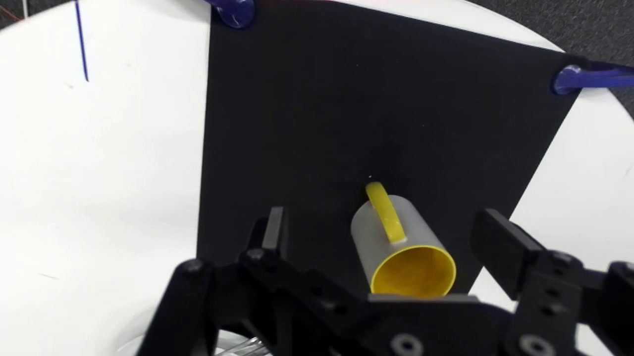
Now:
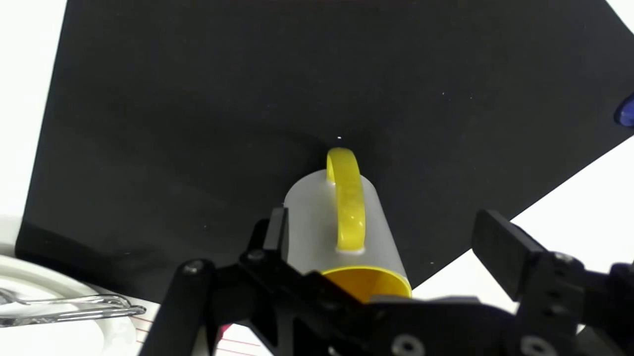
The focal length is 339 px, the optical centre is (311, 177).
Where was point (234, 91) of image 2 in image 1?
[296, 174]
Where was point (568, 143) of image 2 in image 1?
[530, 120]
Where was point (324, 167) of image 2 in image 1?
[367, 199]
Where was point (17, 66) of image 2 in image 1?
[180, 205]
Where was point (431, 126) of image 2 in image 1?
[426, 147]
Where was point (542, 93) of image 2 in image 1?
[489, 98]
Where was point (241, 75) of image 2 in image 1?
[297, 163]
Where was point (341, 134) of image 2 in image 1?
[370, 173]
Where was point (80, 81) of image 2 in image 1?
[212, 200]
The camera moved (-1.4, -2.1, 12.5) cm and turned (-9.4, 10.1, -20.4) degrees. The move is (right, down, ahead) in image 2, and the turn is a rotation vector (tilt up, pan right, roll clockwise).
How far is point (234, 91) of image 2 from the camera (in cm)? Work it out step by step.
Match in image 1: (296, 174)
Lens distortion: small
With the camera's turn undone = (296, 174) rotated by (9.4, -10.1, 20.4) degrees = (248, 102)
Disparity in x = 248 - 234 = 14 px
Pixels from centre = 248 - 311 = -63 px
Depth = (focal length × move right - pixels from centre × move ahead) / disparity = (339 × (-1.4) - (-63) × 12.5) / 14 = (-474.6 - (-787.5)) / 14 = 312.9 / 14 = 22.3 cm
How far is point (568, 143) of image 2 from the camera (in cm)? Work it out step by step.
Match in image 1: (530, 120)
Lens distortion: small
With the camera's turn undone = (530, 120) rotated by (9.4, -10.1, 20.4) degrees = (473, 136)
Disparity in x = 473 - 568 = -95 px
Pixels from centre = 473 - 311 = 162 px
Depth = (focal length × move right - pixels from centre × move ahead) / disparity = (339 × (-1.4) - 162 × 12.5) / (-95) = (-474.6 - 2025) / (-95) = -2499.6 / (-95) = 26.3 cm
